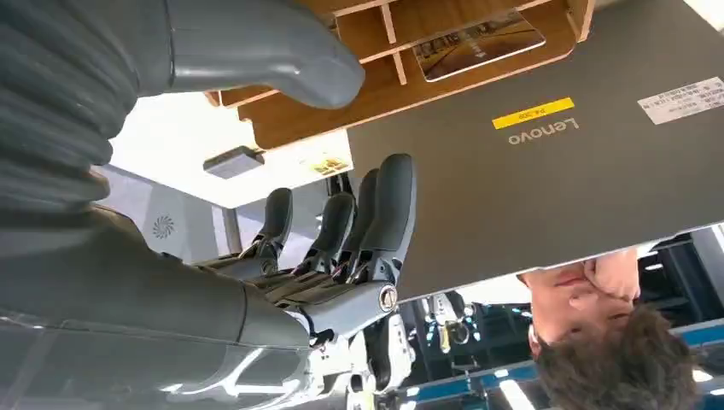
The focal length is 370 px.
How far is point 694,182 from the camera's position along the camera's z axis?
279mm

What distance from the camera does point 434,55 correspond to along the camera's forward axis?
0.173m

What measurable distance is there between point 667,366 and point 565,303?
0.148 meters

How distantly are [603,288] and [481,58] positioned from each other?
1.882ft

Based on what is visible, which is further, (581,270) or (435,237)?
(581,270)

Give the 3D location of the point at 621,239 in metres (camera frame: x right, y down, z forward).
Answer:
(0.193, 0.024, 0.273)

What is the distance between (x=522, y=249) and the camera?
0.288m

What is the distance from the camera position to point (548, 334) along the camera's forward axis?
0.629m

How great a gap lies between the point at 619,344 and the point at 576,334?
0.198 feet

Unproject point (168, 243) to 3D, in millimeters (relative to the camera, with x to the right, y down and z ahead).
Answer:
(-739, 138, 1399)

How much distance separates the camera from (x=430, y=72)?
167 millimetres

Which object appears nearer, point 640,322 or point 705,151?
point 705,151

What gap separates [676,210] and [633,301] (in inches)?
15.42

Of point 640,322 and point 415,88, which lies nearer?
point 415,88

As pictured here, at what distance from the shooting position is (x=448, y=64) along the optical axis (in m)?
0.166

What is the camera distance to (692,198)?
0.274 metres

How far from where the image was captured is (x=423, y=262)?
30.0cm

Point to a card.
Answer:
(478,43)
